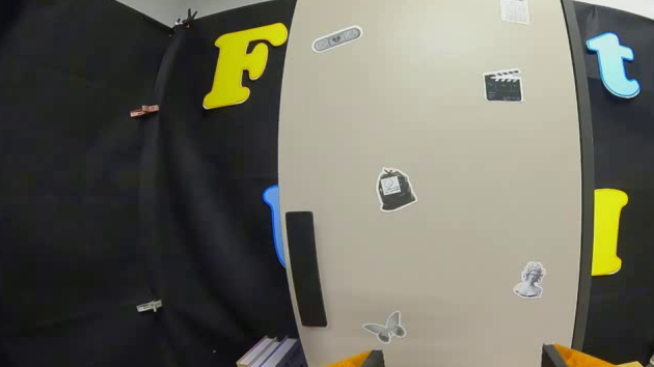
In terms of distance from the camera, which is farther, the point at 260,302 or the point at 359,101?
the point at 260,302

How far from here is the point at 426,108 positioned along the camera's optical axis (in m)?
0.349

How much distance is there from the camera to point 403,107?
0.354 meters

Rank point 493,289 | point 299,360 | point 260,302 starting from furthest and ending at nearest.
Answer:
1. point 260,302
2. point 299,360
3. point 493,289

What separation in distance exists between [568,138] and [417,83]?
0.623 ft

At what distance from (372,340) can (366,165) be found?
0.736 feet

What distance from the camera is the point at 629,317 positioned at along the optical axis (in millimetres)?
730

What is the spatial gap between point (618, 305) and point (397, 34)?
1164 mm

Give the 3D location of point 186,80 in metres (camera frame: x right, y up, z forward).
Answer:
(-0.517, 0.393, 1.055)

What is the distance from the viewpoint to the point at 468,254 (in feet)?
1.083

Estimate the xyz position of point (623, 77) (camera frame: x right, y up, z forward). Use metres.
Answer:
(0.910, 0.448, 0.750)

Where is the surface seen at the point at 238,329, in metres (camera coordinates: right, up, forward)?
(-0.331, -0.512, 1.001)

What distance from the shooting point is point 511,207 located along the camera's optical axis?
324 millimetres

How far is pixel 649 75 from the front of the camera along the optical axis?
0.724 meters

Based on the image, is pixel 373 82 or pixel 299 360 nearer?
pixel 373 82

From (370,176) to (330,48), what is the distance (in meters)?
0.180

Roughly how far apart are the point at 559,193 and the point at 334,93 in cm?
28.4

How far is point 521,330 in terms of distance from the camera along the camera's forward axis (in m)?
0.311

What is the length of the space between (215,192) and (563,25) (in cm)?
96.6

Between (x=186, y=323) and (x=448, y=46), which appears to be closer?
(x=448, y=46)

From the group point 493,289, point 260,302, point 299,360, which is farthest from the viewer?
point 260,302

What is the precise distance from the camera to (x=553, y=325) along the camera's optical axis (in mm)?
302

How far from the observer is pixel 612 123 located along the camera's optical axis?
0.773 m
